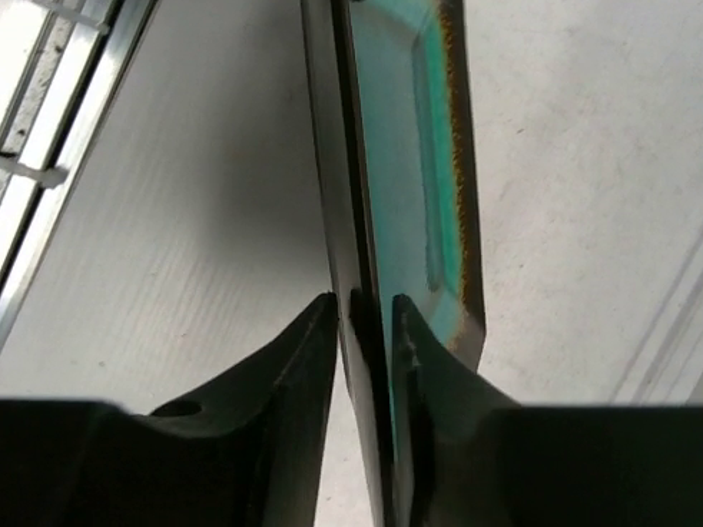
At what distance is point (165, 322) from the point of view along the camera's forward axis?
279 mm

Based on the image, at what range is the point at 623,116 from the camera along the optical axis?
35.2cm

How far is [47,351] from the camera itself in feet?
0.862

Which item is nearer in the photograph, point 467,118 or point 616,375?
point 467,118

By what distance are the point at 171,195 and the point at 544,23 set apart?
22.9 centimetres

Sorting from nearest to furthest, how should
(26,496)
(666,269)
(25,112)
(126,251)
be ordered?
(26,496) < (25,112) < (126,251) < (666,269)

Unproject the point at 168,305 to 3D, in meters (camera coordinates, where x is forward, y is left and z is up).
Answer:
(0.277, 0.088, -0.020)

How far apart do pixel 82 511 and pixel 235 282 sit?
0.848ft

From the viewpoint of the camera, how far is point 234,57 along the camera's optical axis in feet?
0.846

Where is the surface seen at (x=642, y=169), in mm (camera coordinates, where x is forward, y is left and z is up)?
(370, -200, 64)

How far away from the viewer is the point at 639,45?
0.343m

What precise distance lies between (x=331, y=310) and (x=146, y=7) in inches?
7.33

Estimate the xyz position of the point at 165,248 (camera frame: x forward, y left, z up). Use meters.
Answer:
(0.270, 0.087, 0.007)

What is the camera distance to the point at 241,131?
268 millimetres

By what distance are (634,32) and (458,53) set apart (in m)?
0.134

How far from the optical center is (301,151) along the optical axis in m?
0.281

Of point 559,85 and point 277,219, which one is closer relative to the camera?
point 277,219

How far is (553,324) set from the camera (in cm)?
37.5

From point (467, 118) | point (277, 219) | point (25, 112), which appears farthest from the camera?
point (467, 118)

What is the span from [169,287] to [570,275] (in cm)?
25.3

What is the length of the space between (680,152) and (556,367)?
0.579 feet

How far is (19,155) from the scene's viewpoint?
0.241m

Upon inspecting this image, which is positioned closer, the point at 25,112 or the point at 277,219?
the point at 25,112
